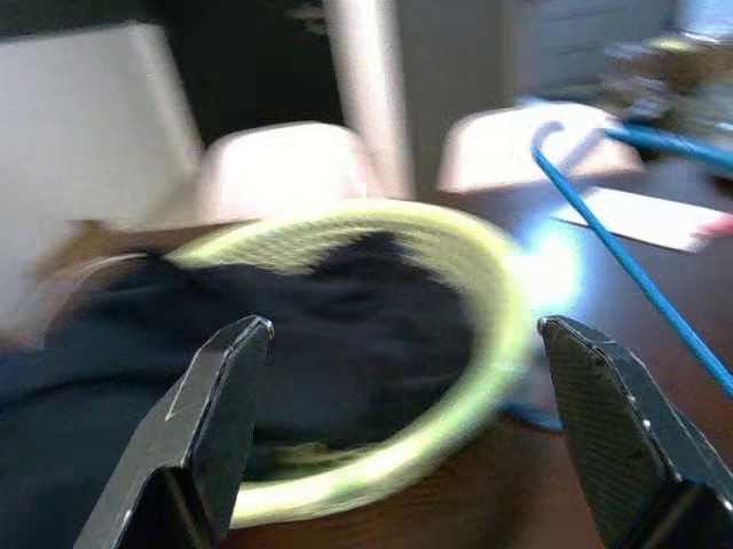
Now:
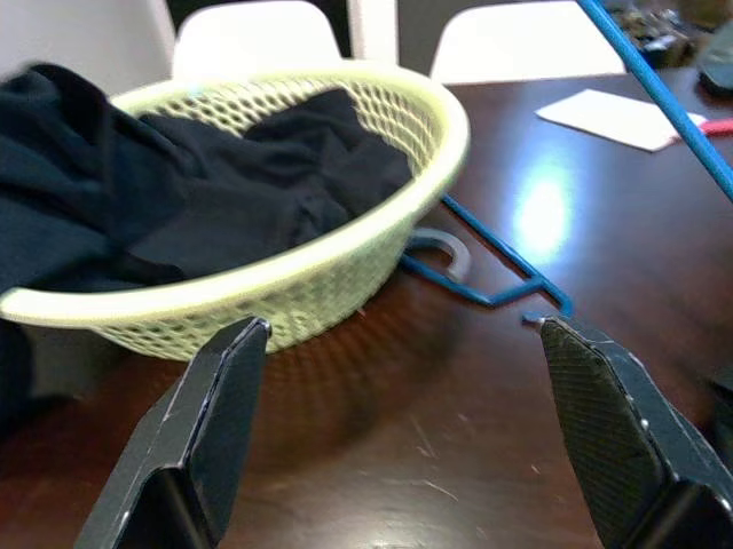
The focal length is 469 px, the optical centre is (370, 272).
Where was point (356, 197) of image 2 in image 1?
[421, 334]
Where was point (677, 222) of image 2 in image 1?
[723, 325]
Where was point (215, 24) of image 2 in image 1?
[245, 155]
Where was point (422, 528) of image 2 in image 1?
out of view
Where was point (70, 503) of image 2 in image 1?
out of view
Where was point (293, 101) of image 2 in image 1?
[342, 238]
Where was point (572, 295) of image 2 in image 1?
hidden
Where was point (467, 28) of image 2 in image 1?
[476, 138]
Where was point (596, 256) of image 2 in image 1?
hidden
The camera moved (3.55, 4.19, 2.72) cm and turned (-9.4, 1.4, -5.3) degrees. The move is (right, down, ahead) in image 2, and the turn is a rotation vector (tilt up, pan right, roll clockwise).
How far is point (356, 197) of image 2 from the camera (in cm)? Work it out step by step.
Match in image 1: (421, 334)
Lens distortion: small
Without the rotation = (421, 334) rotated by (9.4, -1.4, 5.3) degrees = (407, 261)
Shift in y = 261 − 197 = 64 px
Pixels from centre = 261 − 272 = -11 px
Depth = (focal length × move down − pixels from centre × move ahead) / shift = (469 × 4.19 − (-11) × 2.72) / 64 = (1965.11 − (-29.92)) / 64 = 1995.03 / 64 = 31.2 cm
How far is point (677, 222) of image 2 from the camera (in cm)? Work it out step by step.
Match in image 1: (723, 325)
Lens distortion: small
Without the rotation = (723, 325) rotated by (9.4, -1.4, 5.3) degrees = (699, 279)
Shift in y = 279 − 222 = 57 px
Pixels from centre = 279 − 272 = 7 px
Depth = (focal length × move down − pixels from centre × move ahead) / shift = (469 × 4.19 − 7 × 2.72) / 57 = (1965.11 − 19.04) / 57 = 1946.07 / 57 = 34.1 cm
